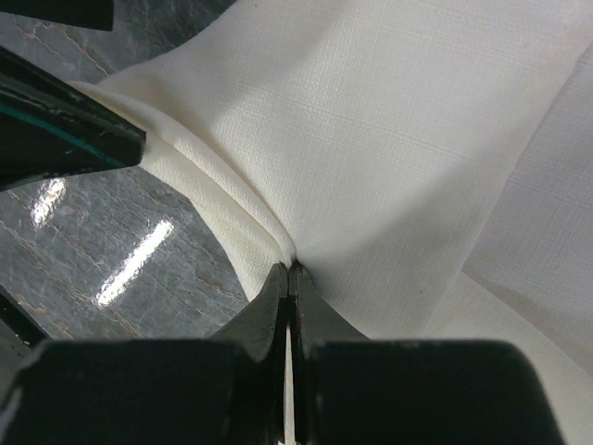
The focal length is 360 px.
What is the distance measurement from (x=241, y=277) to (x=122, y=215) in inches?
2.67

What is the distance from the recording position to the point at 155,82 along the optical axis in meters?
0.136

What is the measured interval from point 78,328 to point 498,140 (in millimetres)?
235

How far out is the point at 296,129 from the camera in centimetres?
13.1

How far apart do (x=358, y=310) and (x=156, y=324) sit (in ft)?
0.363

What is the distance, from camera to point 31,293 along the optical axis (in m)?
0.216

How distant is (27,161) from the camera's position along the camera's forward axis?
0.298ft

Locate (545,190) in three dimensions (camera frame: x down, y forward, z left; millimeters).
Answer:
(-11, 118, -82)

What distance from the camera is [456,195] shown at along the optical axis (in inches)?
4.85

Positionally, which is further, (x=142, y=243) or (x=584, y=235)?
(x=142, y=243)

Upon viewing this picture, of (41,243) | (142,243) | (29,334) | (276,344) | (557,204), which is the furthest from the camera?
(29,334)

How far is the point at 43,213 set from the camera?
19.1cm

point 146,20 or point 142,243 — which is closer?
point 146,20

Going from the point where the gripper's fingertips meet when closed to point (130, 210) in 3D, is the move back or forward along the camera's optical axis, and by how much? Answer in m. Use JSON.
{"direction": "forward", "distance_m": 0.024}

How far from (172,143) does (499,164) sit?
113mm

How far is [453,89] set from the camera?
0.114 metres

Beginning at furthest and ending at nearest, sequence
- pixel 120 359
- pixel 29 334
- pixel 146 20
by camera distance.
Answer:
pixel 29 334 → pixel 146 20 → pixel 120 359

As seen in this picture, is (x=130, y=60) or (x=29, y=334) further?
(x=29, y=334)

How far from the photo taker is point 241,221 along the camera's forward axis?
14.3cm

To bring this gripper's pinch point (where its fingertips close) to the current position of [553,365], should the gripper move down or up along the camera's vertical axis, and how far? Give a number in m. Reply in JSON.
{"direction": "down", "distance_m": 0.031}

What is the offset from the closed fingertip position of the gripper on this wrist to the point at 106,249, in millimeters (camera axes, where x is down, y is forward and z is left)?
(-7, 37, 95)

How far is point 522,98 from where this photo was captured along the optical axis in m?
0.110

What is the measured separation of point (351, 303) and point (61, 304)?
0.566ft

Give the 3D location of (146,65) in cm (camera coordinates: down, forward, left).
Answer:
(-6.1, 13.8, 5.7)

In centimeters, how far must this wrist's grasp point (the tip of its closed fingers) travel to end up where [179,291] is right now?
6.5

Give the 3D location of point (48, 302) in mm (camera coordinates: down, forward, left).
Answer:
(47, 214, 147)

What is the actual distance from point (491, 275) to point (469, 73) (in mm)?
70
